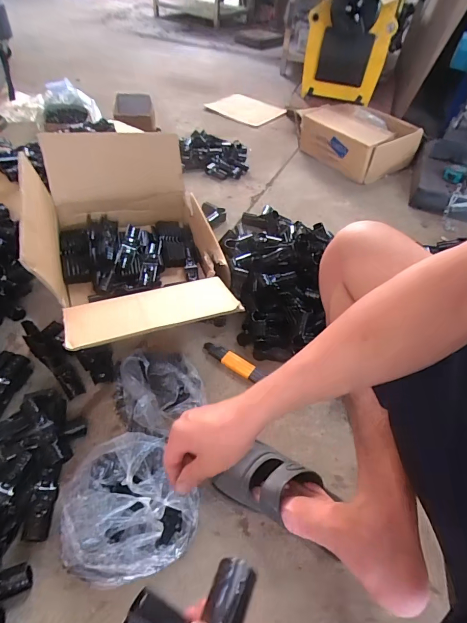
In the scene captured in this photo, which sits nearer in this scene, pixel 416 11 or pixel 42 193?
pixel 42 193

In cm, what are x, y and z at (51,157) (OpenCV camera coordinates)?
(-42.5, -36.0, 85.8)

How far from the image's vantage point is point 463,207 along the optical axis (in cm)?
111.2

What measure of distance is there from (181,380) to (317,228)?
22.86 inches

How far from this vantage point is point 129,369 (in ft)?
2.318

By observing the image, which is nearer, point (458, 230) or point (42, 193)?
point (42, 193)

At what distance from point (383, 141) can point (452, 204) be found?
1.026ft

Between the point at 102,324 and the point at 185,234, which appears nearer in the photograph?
the point at 102,324

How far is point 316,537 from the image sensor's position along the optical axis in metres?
0.496

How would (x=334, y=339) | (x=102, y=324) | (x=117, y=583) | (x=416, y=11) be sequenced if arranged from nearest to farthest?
(x=334, y=339), (x=117, y=583), (x=102, y=324), (x=416, y=11)

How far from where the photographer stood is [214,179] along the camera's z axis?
128.9cm

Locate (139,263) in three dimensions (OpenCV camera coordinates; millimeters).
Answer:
(-220, -113, 860)

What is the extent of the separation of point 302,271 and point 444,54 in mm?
1281

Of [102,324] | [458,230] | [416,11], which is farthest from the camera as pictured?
[416,11]

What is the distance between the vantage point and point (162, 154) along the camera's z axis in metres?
0.929

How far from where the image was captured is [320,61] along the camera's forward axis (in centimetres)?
173.3

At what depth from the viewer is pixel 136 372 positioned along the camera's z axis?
70.4 cm

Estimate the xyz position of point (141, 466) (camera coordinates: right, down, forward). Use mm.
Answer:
(-147, 247, 586)

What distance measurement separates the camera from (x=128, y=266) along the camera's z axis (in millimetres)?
842

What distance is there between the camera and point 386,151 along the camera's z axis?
4.102 feet

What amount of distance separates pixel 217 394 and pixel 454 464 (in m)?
0.406

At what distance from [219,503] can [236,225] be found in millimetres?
755

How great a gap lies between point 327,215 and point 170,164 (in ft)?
1.724
